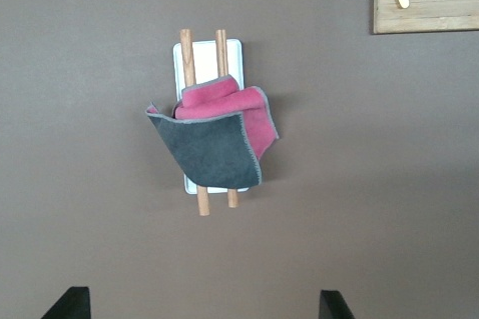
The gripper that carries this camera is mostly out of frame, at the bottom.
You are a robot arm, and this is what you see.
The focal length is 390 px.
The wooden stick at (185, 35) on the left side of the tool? Yes.
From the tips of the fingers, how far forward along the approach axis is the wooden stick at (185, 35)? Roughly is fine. 33 cm.
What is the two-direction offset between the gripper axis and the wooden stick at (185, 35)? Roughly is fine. 5 cm left, 19 cm up.
